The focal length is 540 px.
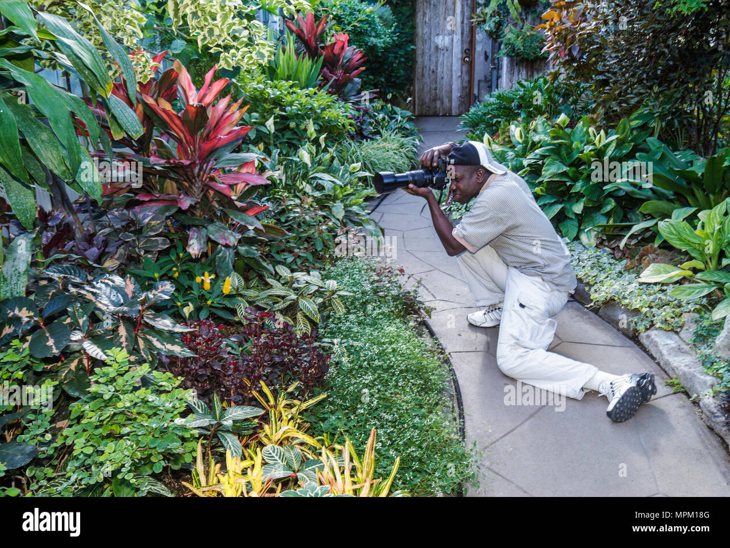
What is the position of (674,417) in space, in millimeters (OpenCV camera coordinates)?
(1522, 707, 2636)

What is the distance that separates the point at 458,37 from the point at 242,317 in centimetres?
935

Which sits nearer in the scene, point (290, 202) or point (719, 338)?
point (719, 338)

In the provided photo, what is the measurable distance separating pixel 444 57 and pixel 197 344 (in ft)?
31.5

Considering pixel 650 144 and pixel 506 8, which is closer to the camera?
pixel 650 144

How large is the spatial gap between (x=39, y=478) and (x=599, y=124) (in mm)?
4916

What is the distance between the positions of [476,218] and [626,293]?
127cm

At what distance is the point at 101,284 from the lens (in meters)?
2.28

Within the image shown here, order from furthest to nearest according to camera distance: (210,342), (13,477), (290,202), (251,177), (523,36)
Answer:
(523,36)
(290,202)
(251,177)
(210,342)
(13,477)

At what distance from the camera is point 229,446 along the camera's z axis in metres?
2.11

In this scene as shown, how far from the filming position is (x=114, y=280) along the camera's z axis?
2330 mm

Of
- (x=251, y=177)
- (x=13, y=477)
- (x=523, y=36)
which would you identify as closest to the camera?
(x=13, y=477)

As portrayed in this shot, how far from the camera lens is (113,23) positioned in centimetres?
232

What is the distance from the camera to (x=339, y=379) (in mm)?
2598

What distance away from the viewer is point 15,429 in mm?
2010

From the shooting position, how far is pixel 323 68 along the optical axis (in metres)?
7.09

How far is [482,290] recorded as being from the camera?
3493 mm

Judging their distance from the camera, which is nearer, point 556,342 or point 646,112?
point 556,342

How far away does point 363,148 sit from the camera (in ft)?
20.7

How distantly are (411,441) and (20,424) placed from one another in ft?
5.00

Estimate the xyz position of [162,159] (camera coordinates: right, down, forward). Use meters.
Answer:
(-1.08, -0.61, 2.87)

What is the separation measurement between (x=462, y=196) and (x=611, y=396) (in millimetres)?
1320

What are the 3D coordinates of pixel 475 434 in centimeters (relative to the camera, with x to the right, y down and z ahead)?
(54, 78, 260)
